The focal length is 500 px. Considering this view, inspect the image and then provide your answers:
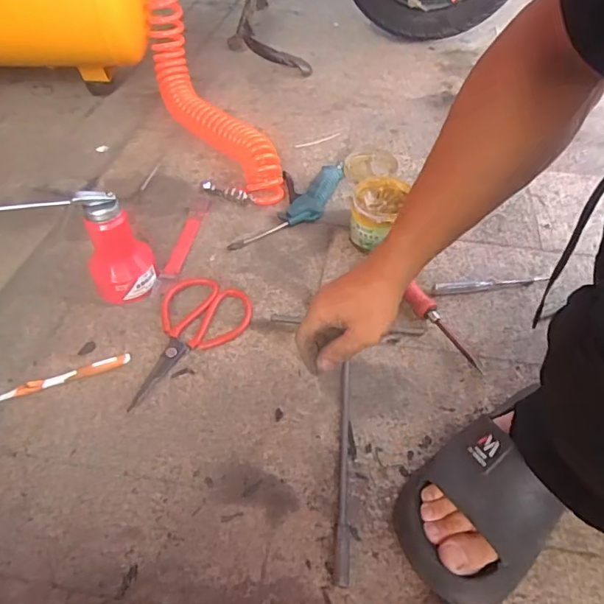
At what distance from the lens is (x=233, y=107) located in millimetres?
934

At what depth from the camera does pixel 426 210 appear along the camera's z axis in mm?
404

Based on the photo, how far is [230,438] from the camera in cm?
51.4

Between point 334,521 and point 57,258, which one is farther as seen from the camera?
point 57,258

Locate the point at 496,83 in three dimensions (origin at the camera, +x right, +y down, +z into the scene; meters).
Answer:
(0.137, -0.154, 0.354)

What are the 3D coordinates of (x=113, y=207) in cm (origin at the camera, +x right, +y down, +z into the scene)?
(-20.8, -10.4, 55.5)

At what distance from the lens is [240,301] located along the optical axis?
630 mm

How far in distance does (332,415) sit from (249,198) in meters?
0.361

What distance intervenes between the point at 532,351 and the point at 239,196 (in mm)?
447

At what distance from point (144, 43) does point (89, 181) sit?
0.263m

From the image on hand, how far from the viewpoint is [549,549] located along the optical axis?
1.470 feet

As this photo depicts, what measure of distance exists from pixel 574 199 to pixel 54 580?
32.12 inches

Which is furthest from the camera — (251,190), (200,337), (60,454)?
(251,190)

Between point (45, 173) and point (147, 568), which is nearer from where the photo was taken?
point (147, 568)

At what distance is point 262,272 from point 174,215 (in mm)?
174

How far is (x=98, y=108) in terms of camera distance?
0.908m

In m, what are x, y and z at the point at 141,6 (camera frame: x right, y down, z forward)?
(-0.256, -0.471, 0.805)

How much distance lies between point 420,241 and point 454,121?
0.094 meters

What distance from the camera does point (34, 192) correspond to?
756mm

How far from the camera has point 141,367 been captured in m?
0.568

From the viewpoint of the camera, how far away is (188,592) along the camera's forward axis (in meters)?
0.423

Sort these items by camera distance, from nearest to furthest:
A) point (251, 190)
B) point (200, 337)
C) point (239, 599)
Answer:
1. point (239, 599)
2. point (200, 337)
3. point (251, 190)

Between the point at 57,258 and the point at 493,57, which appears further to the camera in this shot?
the point at 57,258
